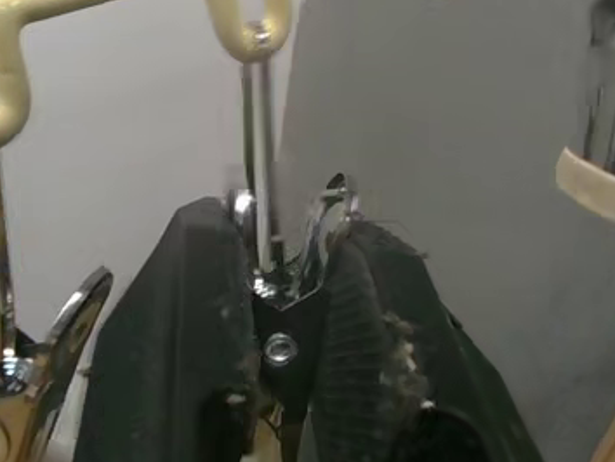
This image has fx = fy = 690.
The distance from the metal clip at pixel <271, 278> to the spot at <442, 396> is 1.3 inches.
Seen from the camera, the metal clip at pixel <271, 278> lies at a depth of 3.7 inches.
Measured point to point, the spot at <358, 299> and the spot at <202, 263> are 0.7 inches apart.
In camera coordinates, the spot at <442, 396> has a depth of 2.7 inches.
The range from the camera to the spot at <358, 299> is 3.1 inches.
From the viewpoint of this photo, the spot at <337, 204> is 3.8 inches away.
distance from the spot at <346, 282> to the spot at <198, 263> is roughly 0.7 inches
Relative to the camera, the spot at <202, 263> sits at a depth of 3.1 inches.
